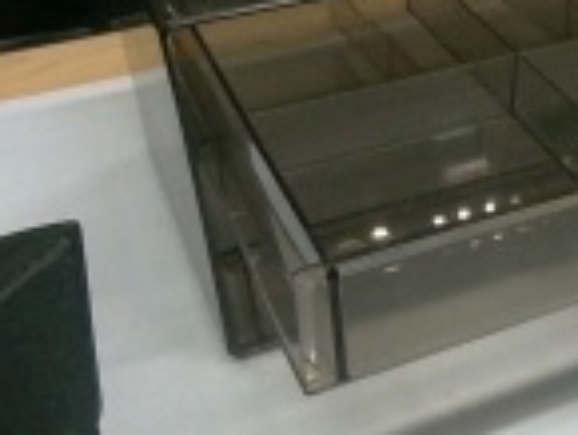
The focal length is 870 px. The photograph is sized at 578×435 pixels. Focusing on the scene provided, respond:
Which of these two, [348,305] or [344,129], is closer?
[348,305]

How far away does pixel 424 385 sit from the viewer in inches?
9.41

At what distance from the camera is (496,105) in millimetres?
236

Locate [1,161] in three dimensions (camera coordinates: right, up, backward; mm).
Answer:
(-111, 22, -362)

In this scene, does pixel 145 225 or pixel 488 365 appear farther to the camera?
pixel 145 225

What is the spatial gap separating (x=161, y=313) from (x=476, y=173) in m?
0.11

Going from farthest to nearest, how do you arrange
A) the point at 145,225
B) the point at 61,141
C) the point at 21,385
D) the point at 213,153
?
the point at 61,141
the point at 145,225
the point at 213,153
the point at 21,385

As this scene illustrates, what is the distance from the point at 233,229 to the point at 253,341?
0.04 metres

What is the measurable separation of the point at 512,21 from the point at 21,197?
0.20 m

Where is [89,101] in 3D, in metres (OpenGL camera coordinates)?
(-0.085, 0.050, -0.395)

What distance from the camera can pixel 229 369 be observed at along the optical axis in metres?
0.25

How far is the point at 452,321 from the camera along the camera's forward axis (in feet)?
0.52

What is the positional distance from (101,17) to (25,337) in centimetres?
169.9

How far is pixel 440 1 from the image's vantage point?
0.22m

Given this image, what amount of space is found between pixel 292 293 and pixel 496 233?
37 mm

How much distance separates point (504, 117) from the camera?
239mm

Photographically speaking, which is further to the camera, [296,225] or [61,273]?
[296,225]

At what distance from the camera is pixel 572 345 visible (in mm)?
244

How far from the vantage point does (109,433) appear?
0.24 m

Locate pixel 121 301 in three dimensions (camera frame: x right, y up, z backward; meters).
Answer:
(-0.051, -0.027, -0.284)

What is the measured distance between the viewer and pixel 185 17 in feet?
0.66

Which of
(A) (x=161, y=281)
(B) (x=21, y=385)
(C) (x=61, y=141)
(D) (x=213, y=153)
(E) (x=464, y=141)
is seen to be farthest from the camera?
(C) (x=61, y=141)

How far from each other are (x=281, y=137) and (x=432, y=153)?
0.146ft
